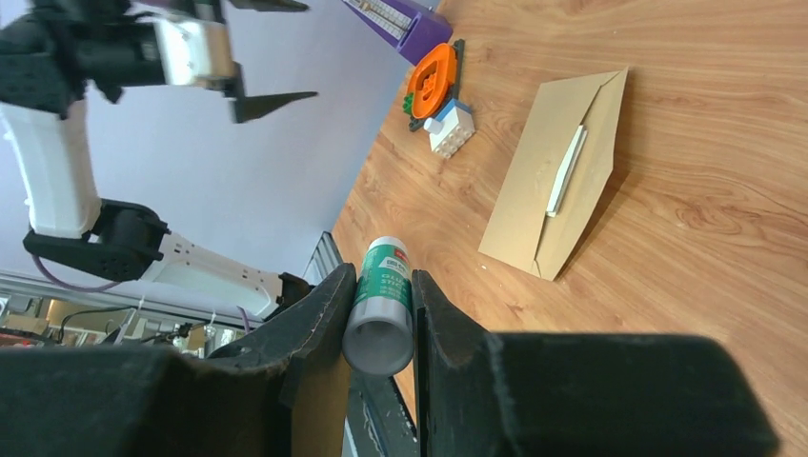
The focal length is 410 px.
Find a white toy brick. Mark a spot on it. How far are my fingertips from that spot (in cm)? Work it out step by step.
Where the fingertips would meet: pixel (383, 275), depth ≈ 14.9 cm
White toy brick: pixel (450, 128), depth ≈ 58.8 cm
Ahead = object depth − fingertip depth = 58.8 − 14.9 = 43.9 cm
Right of the fingertips ≈ 7.8 cm
Down from the fingertips ≈ -15.9 cm
Distance = √(ahead² + right² + down²) = √(43.9² + 7.8² + (-15.9)²) = 47.3 cm
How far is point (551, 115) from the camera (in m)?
0.464
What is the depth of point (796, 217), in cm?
25.5
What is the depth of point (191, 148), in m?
0.836
